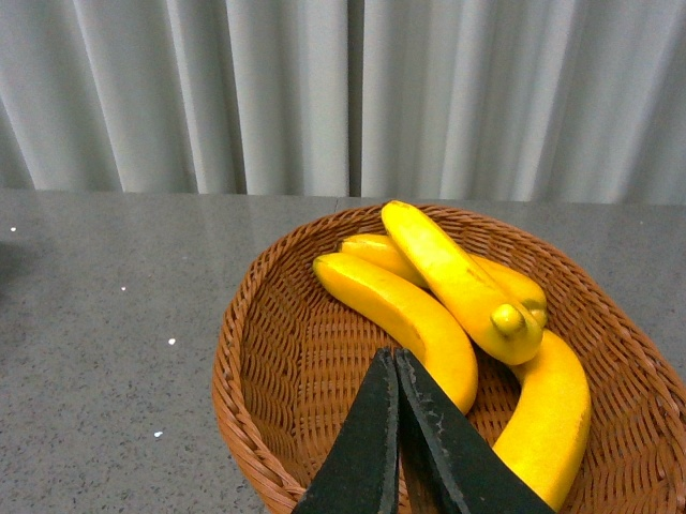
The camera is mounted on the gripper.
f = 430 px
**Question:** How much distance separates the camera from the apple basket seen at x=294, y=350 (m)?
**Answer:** roughly 0.321 m

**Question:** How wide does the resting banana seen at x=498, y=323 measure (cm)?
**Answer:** roughly 3.6 cm

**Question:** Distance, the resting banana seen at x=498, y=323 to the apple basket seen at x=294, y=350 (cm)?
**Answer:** roughly 15.7 cm

